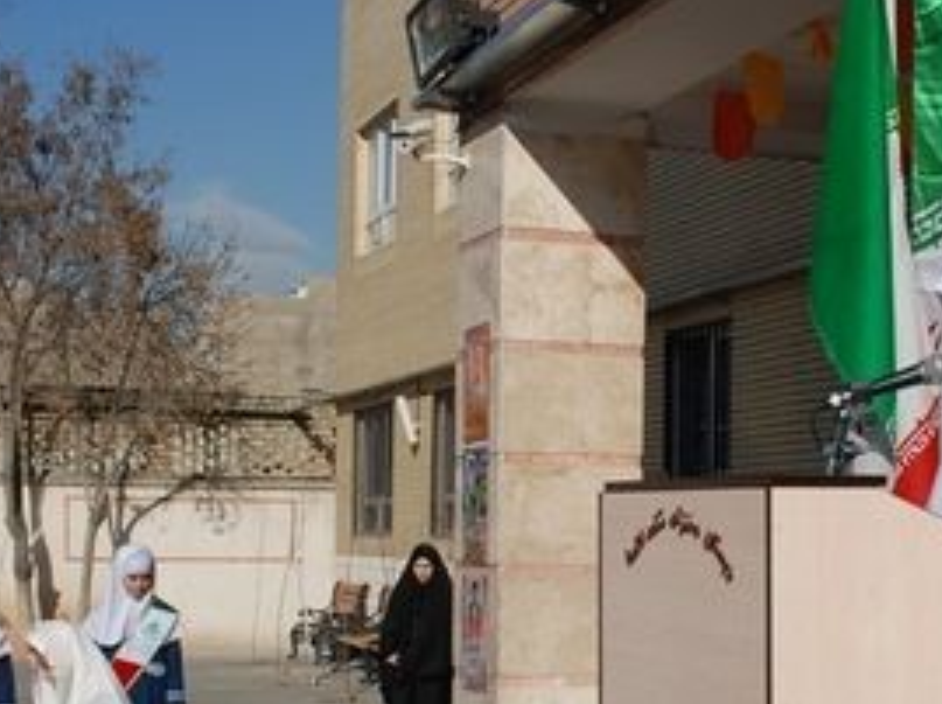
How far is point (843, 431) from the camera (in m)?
3.785
